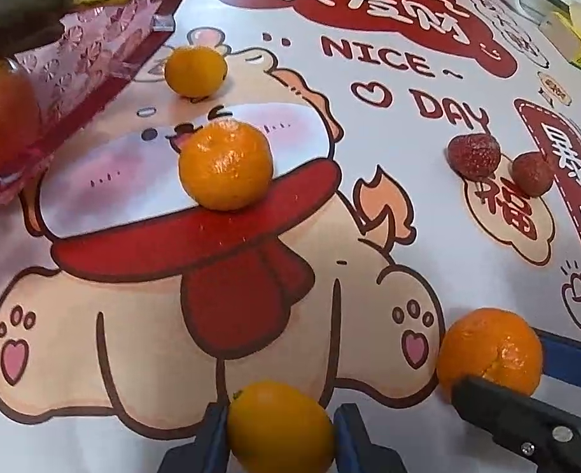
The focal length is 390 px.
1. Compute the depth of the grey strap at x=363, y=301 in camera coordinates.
not in this picture
2. Where along the depth axis is the small orange at x=282, y=435, counting from the camera?
about 9.8 cm
